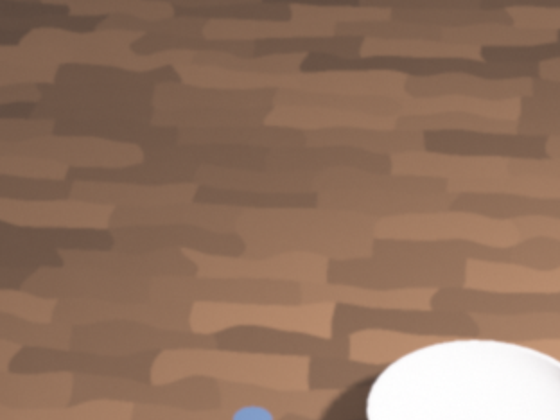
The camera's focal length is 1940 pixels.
Prompt: camera distance: the spot at pixel (411,413) less than the spot at pixel (334,225)? (yes/no)
Response: Yes.

Prompt: How far does the spot at pixel (192,201) lie from the point of view of this shot (cm)? No need to be exact. Don't use digits.
Response: One hundred ninety-nine centimetres.

Prompt: The spot at pixel (553,13) or the spot at pixel (496,410): which one is nearer the camera?
Response: The spot at pixel (496,410).

Prompt: Find the distance between the spot at pixel (532,390) and the camera. Give it in cm. No need to be exact. Don't use digits.
Response: One hundred seventy-one centimetres.

Prompt: What's the straight distance from the spot at pixel (553,13) over to the spot at pixel (192,201) (cm)? No need to be exact. Don't use digits.
Response: Fifty-seven centimetres.

